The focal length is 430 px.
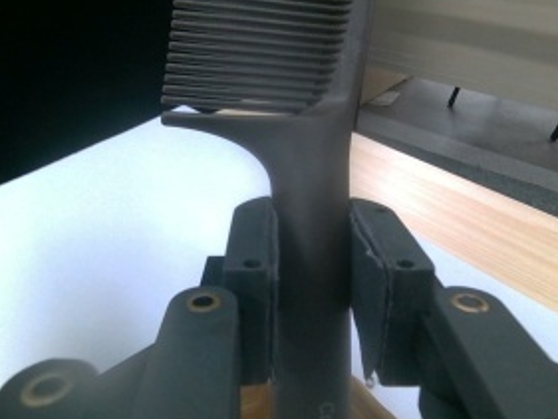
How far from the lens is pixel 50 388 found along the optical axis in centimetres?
5.8

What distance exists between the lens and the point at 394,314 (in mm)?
74

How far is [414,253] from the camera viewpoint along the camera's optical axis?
0.077 m

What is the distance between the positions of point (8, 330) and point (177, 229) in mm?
118

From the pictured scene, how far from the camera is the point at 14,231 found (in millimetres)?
325

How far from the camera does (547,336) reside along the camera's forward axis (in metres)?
0.212

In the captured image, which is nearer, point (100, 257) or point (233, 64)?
point (233, 64)

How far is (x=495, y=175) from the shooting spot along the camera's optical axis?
56.42 inches

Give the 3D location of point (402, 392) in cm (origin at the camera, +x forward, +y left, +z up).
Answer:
(19.7, -5.6, -8.3)

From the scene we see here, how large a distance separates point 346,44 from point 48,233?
30.3 cm

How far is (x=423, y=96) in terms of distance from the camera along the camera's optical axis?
6.361 ft

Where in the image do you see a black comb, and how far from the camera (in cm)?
[308, 217], 8.6 cm

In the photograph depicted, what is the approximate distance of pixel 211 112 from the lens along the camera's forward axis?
0.296 feet

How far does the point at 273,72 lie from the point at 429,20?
1.455 m

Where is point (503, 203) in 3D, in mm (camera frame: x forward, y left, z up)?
(322, -166, 4)

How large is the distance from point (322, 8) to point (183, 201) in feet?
0.855

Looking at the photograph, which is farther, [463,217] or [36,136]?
[36,136]

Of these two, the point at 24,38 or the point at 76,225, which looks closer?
the point at 76,225
